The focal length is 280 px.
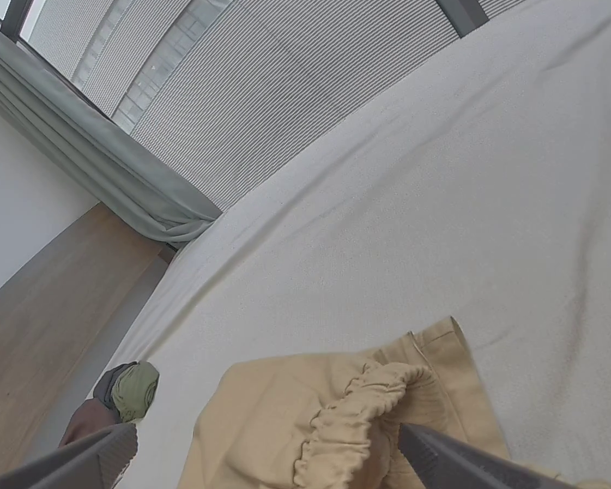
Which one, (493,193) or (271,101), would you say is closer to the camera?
(493,193)

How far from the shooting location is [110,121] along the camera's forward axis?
1.043 meters

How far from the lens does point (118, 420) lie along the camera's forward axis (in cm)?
37.5

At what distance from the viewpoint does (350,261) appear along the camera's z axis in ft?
0.987

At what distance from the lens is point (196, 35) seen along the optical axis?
3.143 feet

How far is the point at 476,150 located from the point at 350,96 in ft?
3.002

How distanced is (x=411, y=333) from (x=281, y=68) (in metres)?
1.145

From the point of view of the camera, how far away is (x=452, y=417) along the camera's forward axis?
0.404 feet

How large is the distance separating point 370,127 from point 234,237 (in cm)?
44.1

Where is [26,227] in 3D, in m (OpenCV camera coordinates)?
(-1.122, -0.116, 0.828)

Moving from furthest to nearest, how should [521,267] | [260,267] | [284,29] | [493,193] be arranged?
1. [284,29]
2. [260,267]
3. [493,193]
4. [521,267]

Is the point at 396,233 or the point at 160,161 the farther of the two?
the point at 160,161

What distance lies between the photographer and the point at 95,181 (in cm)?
107.4

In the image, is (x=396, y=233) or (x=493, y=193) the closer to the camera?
(x=493, y=193)

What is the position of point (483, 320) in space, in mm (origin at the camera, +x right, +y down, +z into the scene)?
(110, 43, 156)

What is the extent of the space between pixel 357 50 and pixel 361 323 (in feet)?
3.660

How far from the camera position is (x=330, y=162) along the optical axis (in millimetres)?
642

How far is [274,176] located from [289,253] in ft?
2.222

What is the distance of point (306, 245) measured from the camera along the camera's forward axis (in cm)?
40.2

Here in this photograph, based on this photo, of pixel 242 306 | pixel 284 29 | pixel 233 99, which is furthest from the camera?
pixel 233 99

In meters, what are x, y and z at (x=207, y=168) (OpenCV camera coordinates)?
(-0.443, -0.358, 1.248)

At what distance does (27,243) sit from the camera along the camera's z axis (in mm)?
801

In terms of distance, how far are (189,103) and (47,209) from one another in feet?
2.575
